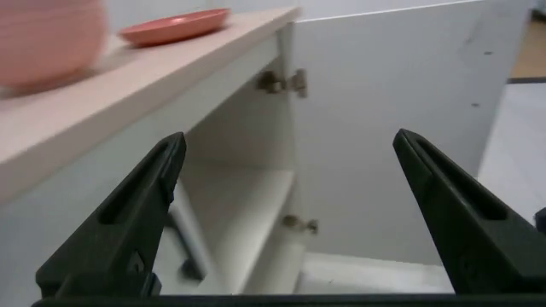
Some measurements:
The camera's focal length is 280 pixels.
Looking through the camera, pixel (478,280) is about 0.078 m away.
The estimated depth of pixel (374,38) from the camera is 0.534 m.
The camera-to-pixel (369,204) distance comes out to 0.733 m.
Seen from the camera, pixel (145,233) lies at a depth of 0.087 m.
